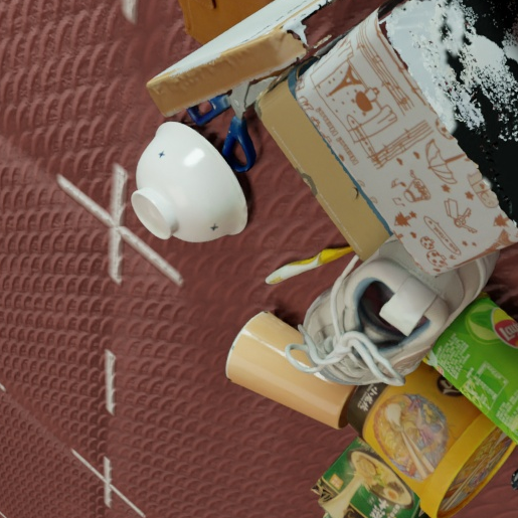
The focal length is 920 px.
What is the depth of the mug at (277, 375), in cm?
89.2
